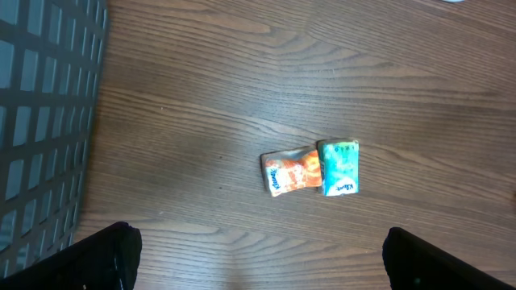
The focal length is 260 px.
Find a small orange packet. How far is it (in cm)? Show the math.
Location: (291, 166)
Endpoints: (264, 176), (319, 165)
Span in the image = sqrt((319 - 264)**2 + (176 - 165)**2) = 56 px
True span ~ 7.5 cm
Distance from the camera = focal length * true span / span in the image = 260 * 7.5 / 56 = 34.8 cm
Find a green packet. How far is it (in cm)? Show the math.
Location: (337, 150)
Endpoints: (337, 139), (338, 195)
Span in the image = sqrt((338 - 337)**2 + (195 - 139)**2) = 56 px
True span ~ 7.6 cm
Distance from the camera = focal length * true span / span in the image = 260 * 7.6 / 56 = 35.3 cm
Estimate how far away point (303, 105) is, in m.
0.364
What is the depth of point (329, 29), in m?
0.357
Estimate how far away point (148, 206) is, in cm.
35.1
